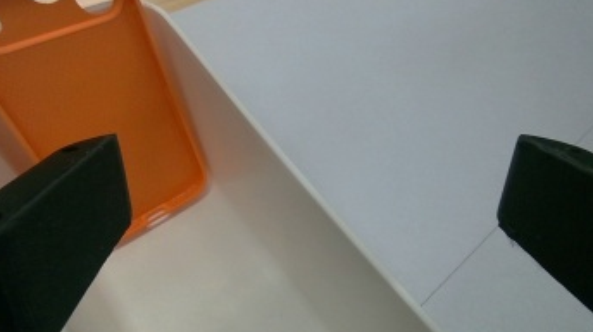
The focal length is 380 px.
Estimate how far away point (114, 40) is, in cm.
17.6
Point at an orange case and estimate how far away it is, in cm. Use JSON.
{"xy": [69, 74], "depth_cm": 17.1}
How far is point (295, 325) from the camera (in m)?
0.203
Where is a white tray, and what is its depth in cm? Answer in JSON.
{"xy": [245, 298], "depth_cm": 20.7}
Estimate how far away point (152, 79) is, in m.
0.192
